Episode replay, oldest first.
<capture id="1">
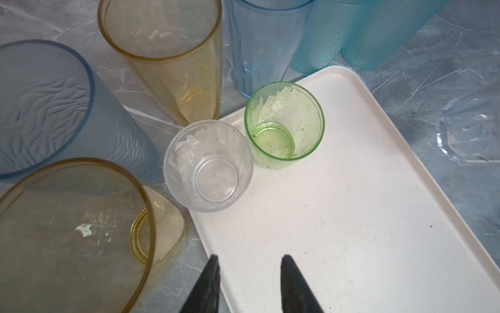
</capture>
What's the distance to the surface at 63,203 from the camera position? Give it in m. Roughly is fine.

In camera coordinates, the surface at 63,203 has a depth of 0.13 m.

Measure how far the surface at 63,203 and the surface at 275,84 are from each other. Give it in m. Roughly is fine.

A straight line from the surface at 63,203 to the surface at 275,84 would be 0.18 m long.

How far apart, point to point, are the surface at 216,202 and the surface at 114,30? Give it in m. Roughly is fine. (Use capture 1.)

Going straight from the surface at 216,202 to the surface at 114,30 covers 0.17 m.

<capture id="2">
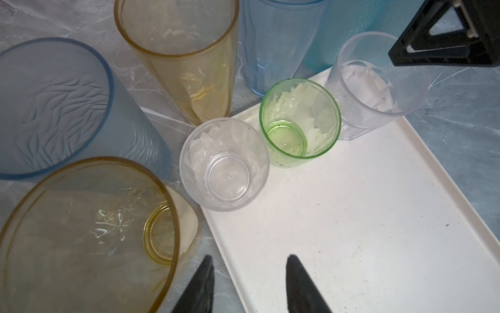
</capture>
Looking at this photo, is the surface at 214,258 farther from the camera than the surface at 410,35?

Yes

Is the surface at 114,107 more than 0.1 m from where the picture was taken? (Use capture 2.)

Yes

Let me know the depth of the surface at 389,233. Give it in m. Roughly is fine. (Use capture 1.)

In camera coordinates, the surface at 389,233 has a depth of 0.25 m.

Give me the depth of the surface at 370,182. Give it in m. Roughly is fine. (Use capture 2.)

The distance between the lens and the surface at 370,182 is 0.26 m.

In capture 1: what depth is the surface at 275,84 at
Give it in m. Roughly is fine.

The surface at 275,84 appears at a camera distance of 0.20 m.

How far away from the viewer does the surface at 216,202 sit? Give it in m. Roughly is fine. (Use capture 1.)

Judging by eye, the surface at 216,202 is 0.24 m from the camera.

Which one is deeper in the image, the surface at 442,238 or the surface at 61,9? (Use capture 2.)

Seen from the camera, of the surface at 61,9 and the surface at 442,238 the further one is the surface at 61,9.

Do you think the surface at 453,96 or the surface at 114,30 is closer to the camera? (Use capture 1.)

In the depth comparison of the surface at 453,96 and the surface at 114,30, the closer one is the surface at 114,30.

